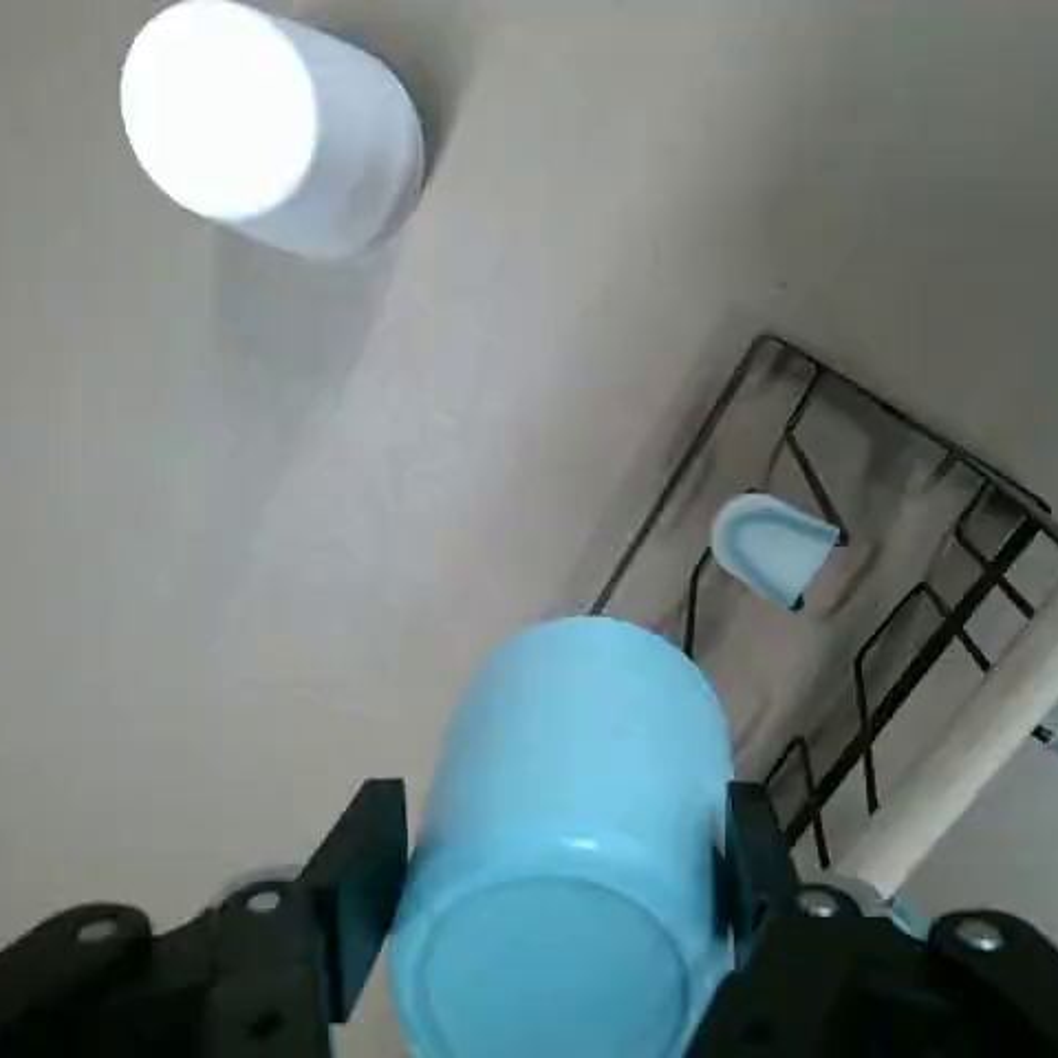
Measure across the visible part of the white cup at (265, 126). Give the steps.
Physical size ~ 10.0 cm
Edge pixels: (123, 66), (420, 191)
Apparent size = sqrt((420 - 123)**2 + (191 - 66)**2) = 322 px
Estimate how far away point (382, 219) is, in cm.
30.4
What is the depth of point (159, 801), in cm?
39.6
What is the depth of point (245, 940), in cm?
9.7
